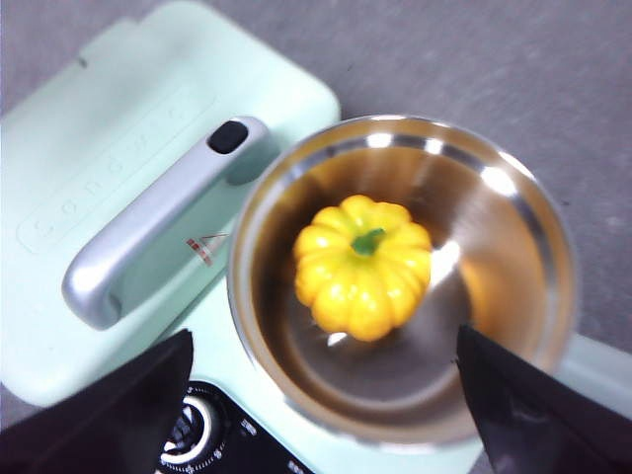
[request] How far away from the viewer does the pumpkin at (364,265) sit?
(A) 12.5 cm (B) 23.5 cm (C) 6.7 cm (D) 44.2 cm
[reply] B
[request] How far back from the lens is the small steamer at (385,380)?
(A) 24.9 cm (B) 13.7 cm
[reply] A
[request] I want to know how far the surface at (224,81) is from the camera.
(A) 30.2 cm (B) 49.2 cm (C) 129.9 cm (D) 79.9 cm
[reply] A
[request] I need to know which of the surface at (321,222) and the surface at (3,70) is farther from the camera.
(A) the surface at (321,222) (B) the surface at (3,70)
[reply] B
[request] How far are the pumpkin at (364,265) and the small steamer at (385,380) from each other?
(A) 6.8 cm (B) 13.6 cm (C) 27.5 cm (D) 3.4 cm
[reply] A
